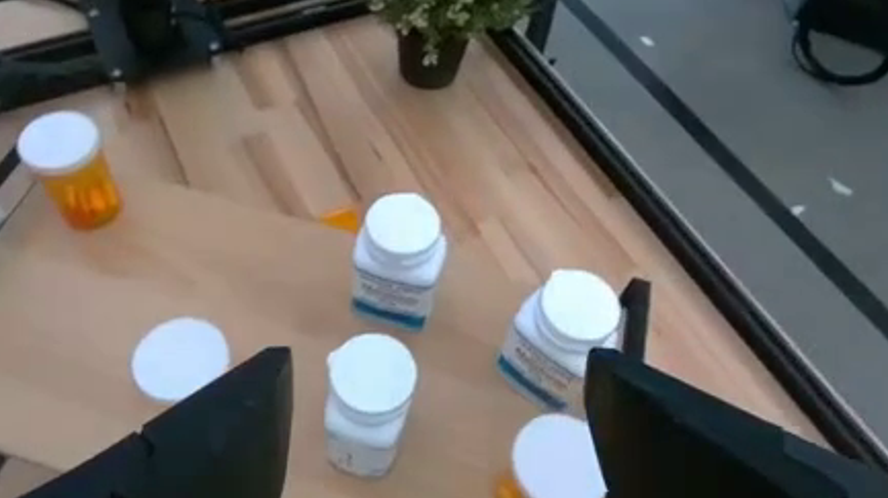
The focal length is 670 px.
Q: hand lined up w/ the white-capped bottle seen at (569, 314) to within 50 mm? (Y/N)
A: N
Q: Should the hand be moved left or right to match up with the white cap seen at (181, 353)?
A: Left
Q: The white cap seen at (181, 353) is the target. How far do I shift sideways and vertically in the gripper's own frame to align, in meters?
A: 0.108 m to the left, 0.099 m down
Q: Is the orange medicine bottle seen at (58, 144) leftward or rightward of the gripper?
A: Left
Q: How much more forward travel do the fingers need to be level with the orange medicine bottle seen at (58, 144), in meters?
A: 0.289 m
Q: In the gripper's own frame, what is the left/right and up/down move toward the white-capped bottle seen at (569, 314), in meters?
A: 0.079 m to the right, 0.084 m down
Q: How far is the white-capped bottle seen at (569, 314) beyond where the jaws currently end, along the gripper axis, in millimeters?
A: 197 mm
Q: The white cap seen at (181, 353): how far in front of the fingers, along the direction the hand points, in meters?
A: 0.185 m
